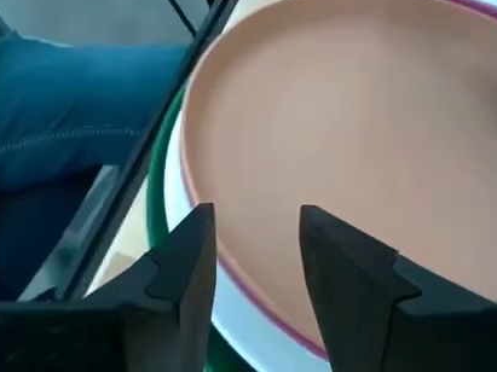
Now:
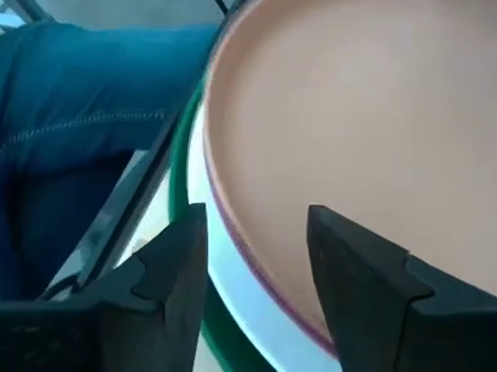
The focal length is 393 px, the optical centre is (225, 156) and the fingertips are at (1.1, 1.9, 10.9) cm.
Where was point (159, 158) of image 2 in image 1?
[135, 169]
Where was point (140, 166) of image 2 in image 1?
[107, 181]
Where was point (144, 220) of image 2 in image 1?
[121, 232]
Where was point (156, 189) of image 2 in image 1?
[133, 200]
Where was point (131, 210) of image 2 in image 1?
[108, 222]
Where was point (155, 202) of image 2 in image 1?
[131, 214]
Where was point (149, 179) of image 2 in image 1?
[125, 190]
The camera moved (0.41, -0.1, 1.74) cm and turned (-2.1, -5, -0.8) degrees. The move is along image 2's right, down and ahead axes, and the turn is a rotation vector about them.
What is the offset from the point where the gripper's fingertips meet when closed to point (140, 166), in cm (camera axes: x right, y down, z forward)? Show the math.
Same point in image 1: (107, 181)
Lens distortion: small
Without the rotation = (107, 181) rotated by (2.1, 5, 0.8) degrees = (143, 165)
Disparity in x = 143 - 140 = 3 px, too small to triangulate
Estimated depth ≈ 26.4 cm
Right of the camera = (x - centre x) · depth / focal length = (140 - 225) · 26.4 / 393 = -5.7 cm
Down from the camera = (y - centre y) · depth / focal length = (166 - 156) · 26.4 / 393 = 0.7 cm
From the fingertips = (right, down, depth) - fingertips = (-5.7, 0.7, 26.4) - (1.1, 1.9, 10.9) = (-6.8, -1.2, 15.5) cm
Would the fingertips close on that exact spot? no
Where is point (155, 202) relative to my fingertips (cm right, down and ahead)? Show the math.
Same point in image 1: (131, 214)
Lens distortion: small
Without the rotation = (131, 214) rotated by (2.1, 5, 0.8) degrees = (166, 197)
Disparity in x = 166 - 155 = 11 px
Pixels from centre = 166 - 225 = -59 px
Depth = (focal length · move right - pixels from centre · move ahead) / disparity = (393 · 0.41 - (-59) · 1.74) / 11 = (161.13 - (-102.66)) / 11 = 263.79 / 11 = 24.0 cm
Right of the camera = (x - centre x) · depth / focal length = (155 - 225) · 24.0 / 393 = -4.3 cm
Down from the camera = (y - centre y) · depth / focal length = (202 - 156) · 24.0 / 393 = 2.8 cm
From the fingertips = (right, down, depth) - fingertips = (-4.3, 2.8, 24.0) - (1.1, 1.9, 10.9) = (-5.4, 0.9, 13.1) cm
Would the fingertips close on that exact spot? no
